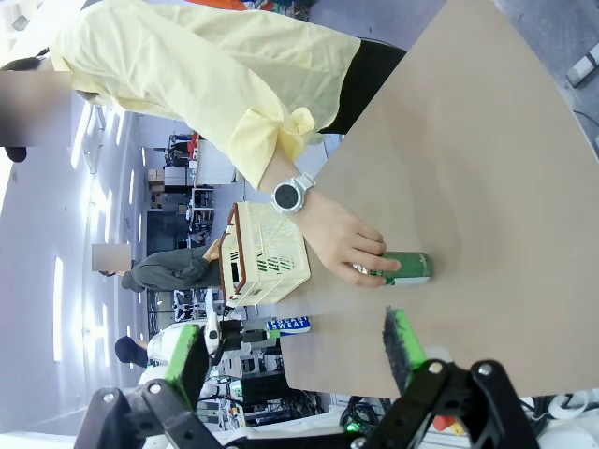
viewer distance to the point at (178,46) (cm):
47.6
